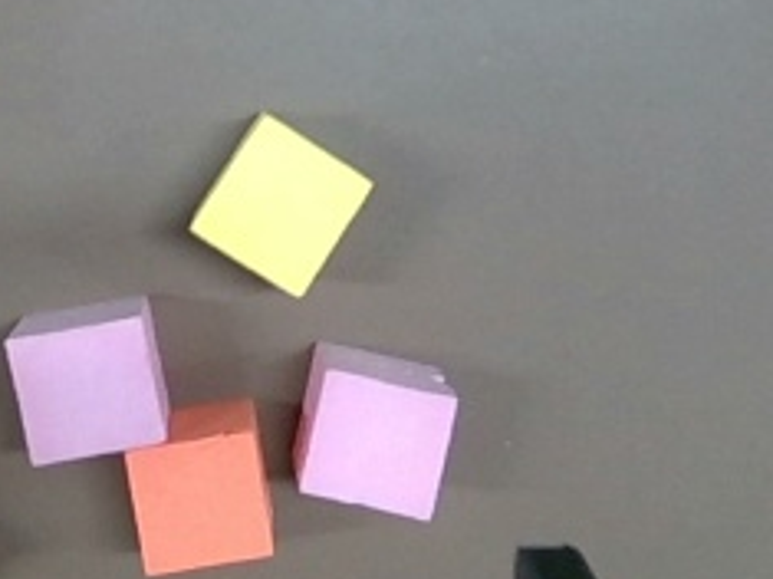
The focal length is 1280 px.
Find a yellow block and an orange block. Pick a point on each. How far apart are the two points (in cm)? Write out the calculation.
Yellow block: pixel (281, 199), depth ≈ 57.4 cm
Orange block: pixel (202, 495), depth ≈ 57.8 cm
Difference in the image plane ≈ 14.0 cm
Depth difference = 57.8 - 57.4 = 0.4 cm
Straight-line distance = sqrt(difference in the image plane^2 + depth difference^2) = sqrt(14.0^2 + 0.4^2) = 14.0 cm
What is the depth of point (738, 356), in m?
0.633
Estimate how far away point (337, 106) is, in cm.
63.1
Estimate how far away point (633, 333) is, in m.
0.634
